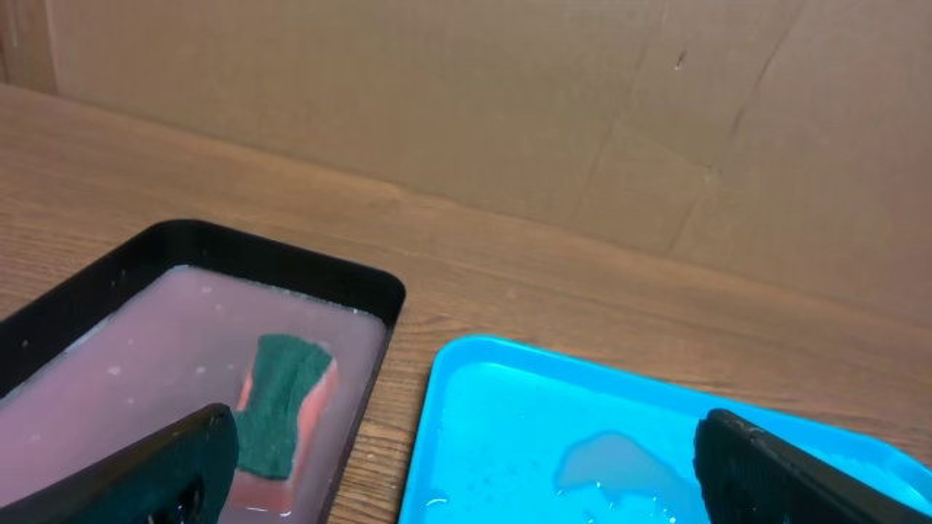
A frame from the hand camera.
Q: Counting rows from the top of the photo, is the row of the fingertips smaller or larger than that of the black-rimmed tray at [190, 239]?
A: larger
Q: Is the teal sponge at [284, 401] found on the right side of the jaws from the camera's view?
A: no
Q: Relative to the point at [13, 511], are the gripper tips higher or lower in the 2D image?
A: higher
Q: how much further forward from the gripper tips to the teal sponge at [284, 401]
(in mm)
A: 120 mm
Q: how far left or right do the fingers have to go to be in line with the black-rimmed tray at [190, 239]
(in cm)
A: 20.5 cm to the left
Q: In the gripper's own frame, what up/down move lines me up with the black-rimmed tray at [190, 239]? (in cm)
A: 6.5 cm down
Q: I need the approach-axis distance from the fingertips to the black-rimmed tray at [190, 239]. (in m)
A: 0.250 m
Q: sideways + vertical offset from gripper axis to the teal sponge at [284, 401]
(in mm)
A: 95 mm to the left, 103 mm down
